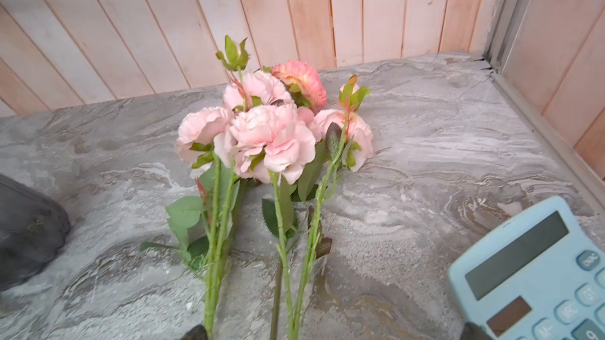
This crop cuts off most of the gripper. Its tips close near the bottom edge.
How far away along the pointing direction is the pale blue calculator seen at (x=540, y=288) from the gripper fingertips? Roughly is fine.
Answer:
7 centimetres
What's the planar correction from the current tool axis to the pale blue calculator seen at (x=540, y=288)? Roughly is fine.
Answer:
right by 15 centimetres / down by 5 centimetres
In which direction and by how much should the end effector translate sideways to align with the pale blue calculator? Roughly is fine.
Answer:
right by 15 centimetres
